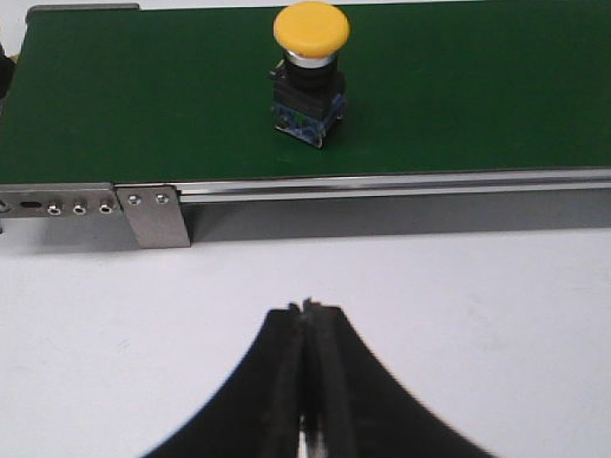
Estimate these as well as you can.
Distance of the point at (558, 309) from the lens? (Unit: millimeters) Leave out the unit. 367
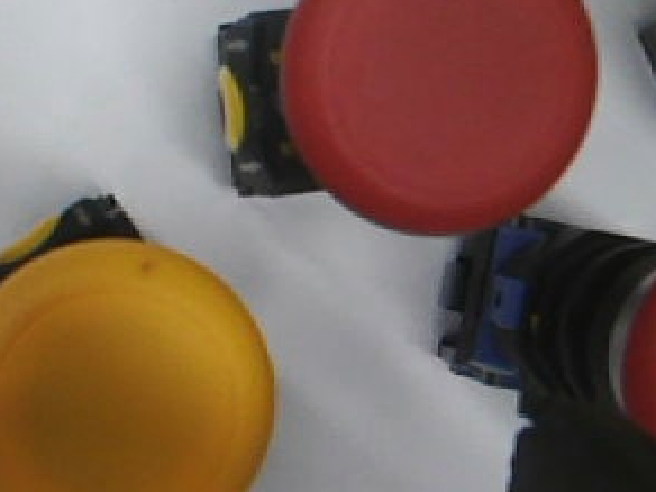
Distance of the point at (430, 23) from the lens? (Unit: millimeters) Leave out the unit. 131
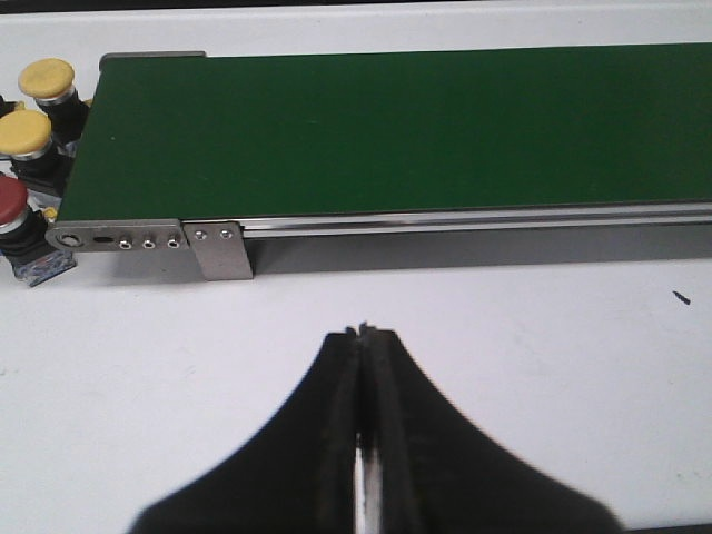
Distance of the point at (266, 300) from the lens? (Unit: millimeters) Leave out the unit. 378
